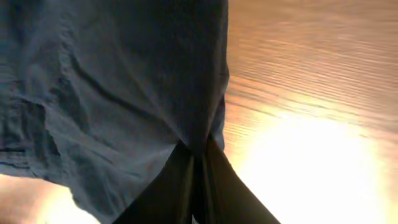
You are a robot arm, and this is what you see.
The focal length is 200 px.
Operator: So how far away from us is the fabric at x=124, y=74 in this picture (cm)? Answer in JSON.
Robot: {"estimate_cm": 18.1}
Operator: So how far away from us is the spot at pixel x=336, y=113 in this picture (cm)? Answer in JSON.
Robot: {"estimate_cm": 19.4}
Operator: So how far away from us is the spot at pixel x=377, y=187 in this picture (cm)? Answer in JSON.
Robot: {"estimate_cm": 21.2}
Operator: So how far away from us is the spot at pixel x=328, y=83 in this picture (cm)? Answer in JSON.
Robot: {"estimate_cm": 18.7}
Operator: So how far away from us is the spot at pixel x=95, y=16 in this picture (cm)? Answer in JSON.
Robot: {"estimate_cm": 17.2}
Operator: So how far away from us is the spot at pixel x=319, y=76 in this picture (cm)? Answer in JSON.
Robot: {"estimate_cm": 18.7}
